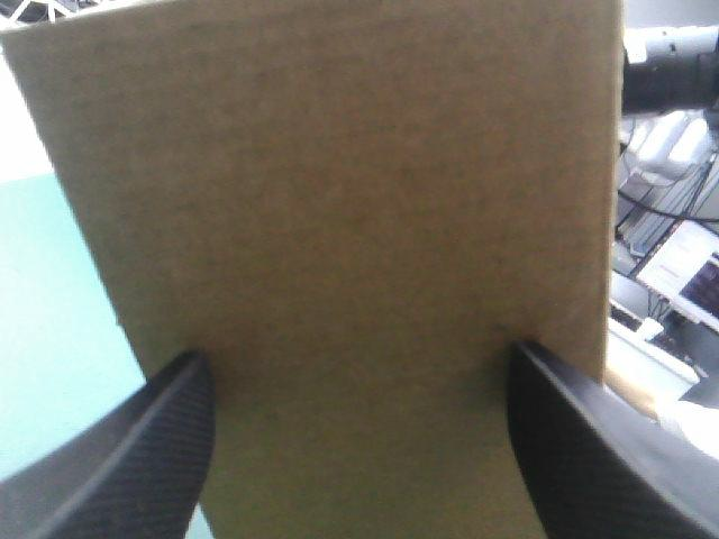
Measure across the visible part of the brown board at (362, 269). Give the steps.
True span ~ 10.2 cm
Opposite edges: (99, 269), (606, 269)
Span in the image = 606 - 99 = 507 px
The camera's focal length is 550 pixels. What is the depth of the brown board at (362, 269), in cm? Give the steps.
Distance from the camera = focal length * true span / span in the image = 550 * 10.2 / 507 = 11.1 cm
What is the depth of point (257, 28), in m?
0.095
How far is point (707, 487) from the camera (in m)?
0.067
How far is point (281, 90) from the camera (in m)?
0.098
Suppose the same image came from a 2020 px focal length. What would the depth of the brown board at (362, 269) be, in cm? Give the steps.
Distance from the camera = focal length * true span / span in the image = 2020 * 10.2 / 507 = 40.6 cm
